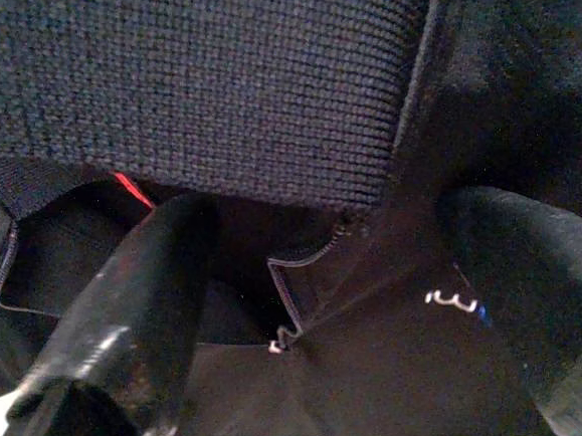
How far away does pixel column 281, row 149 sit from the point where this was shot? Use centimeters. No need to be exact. 7 cm
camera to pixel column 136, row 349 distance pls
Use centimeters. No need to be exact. 6 cm
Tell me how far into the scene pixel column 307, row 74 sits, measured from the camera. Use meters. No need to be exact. 0.06 m
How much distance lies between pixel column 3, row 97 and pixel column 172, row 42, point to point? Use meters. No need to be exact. 0.03 m
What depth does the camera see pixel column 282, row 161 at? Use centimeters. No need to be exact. 7 cm
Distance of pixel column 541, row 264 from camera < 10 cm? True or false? true
